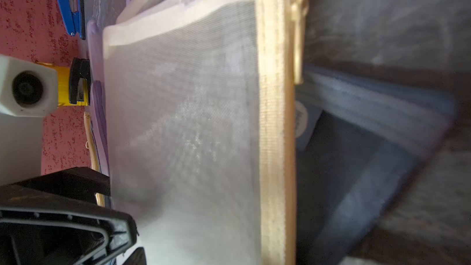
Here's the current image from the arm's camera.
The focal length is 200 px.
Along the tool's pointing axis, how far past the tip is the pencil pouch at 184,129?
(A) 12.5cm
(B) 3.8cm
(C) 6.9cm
(B)
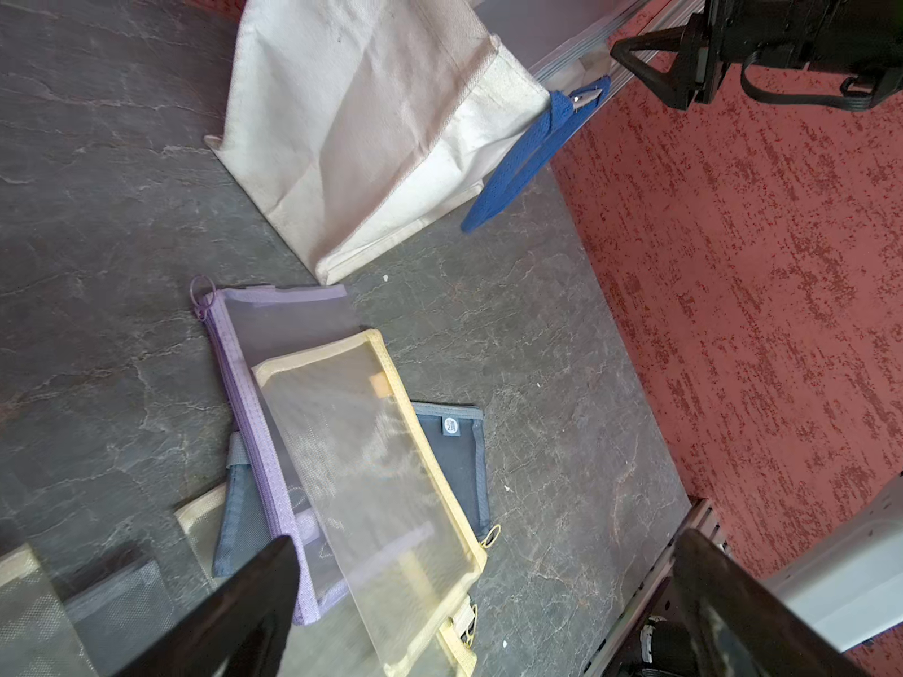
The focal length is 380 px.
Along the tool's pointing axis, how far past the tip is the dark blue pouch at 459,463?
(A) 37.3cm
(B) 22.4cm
(B)
